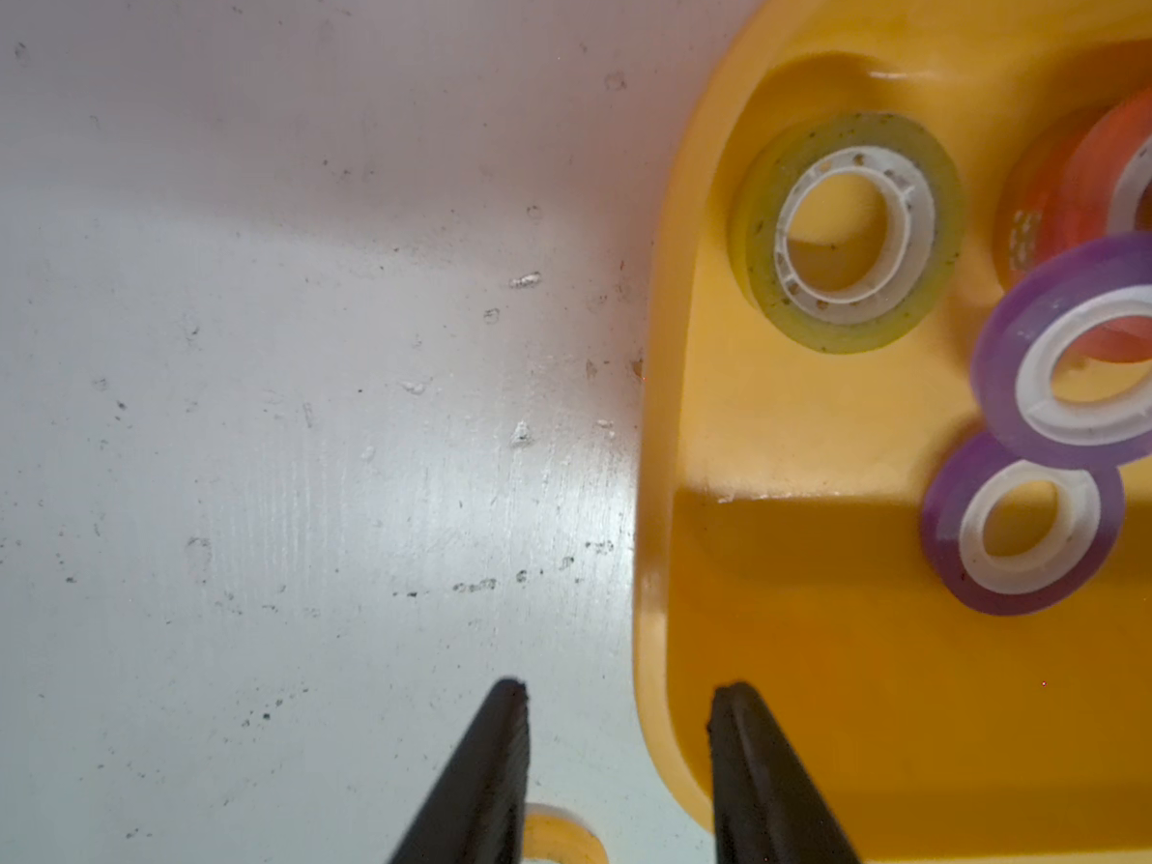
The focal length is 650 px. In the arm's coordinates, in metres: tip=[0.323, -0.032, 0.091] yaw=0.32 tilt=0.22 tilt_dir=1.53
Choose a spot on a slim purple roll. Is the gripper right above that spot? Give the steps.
Slim purple roll: pixel (1120, 275)
Where the gripper would land: (590, 475)
Gap right in the image: about 0.109 m
Gap up in the image: about 0.053 m
Image right, in the arm's axes = (cos(yaw), sin(yaw)) = (cos(0.32), sin(0.32)) = (0.949, 0.315)
Image up, in the arm's axes = (-sin(yaw), cos(yaw)) = (-0.315, 0.949)
Move = gap right * image right + gap up * image up = 0.109 * (0.949, 0.315) + 0.053 * (-0.315, 0.949) = (0.087, 0.085) m
Target = tip + move = (0.323, -0.032) + (0.087, 0.085) = (0.410, 0.053) m
Length of the move = sqrt(0.087^2 + 0.085^2) = 0.122 m
Lined up (within 0.02 m)? 0.122 >= 0.02, so no
